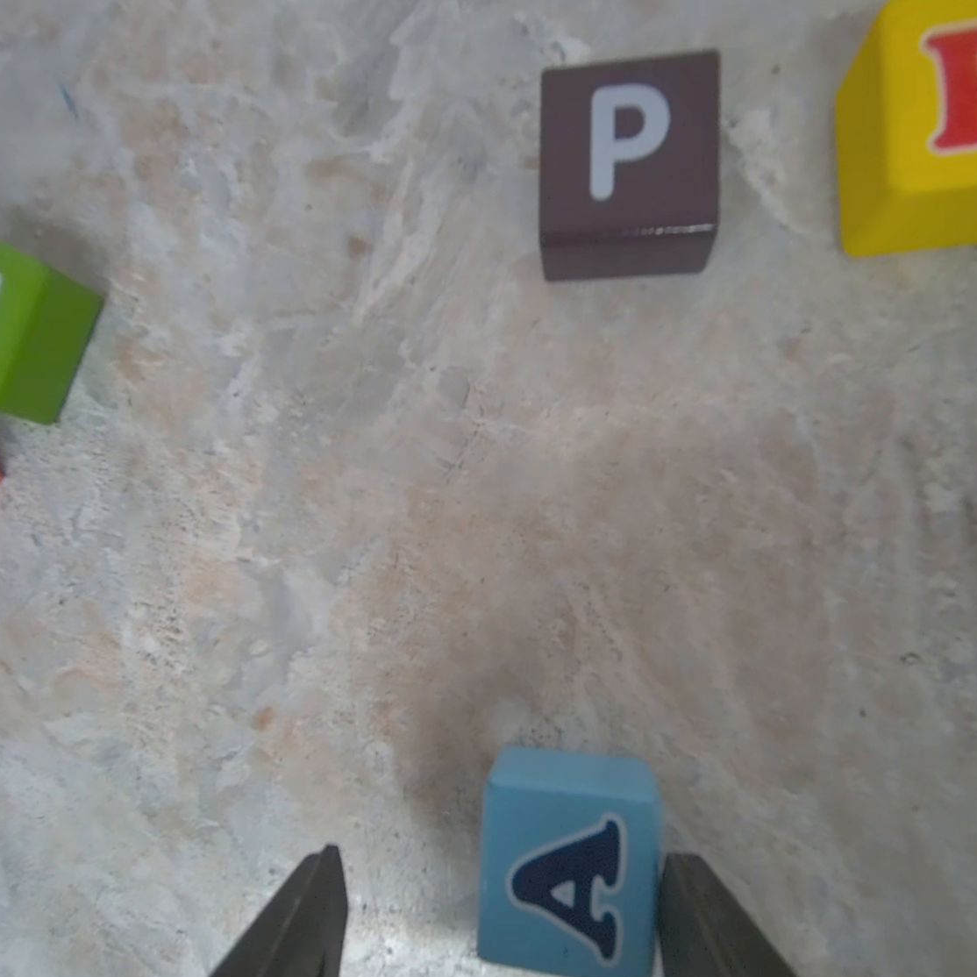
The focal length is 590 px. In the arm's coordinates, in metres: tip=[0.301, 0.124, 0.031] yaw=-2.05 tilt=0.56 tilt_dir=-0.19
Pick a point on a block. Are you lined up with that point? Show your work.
Block: pixel (627, 185)
Going straight down, the gripper lands at: (503, 881)
Offset right in the image ~ 0.020 m
Offset up in the image ~ 0.109 m
Image right, in the arm's axes = (cos(yaw), sin(yaw)) = (cos(-2.05), sin(-2.05)) = (-0.461, -0.887)
Image up, in the arm's axes = (-sin(yaw), cos(yaw)) = (0.887, -0.461)
Move = offset right * image right + offset up * image up = 0.020 * (-0.461, -0.887) + 0.109 * (0.887, -0.461) = (0.087, -0.068) m
Target = tip + move = (0.301, 0.124) + (0.087, -0.068) = (0.388, 0.056) m
Length of the move = sqrt(0.087**2 + (-0.068)**2) = 0.110 m
Lined up (within 0.02 m)? 0.110 >= 0.02, so no
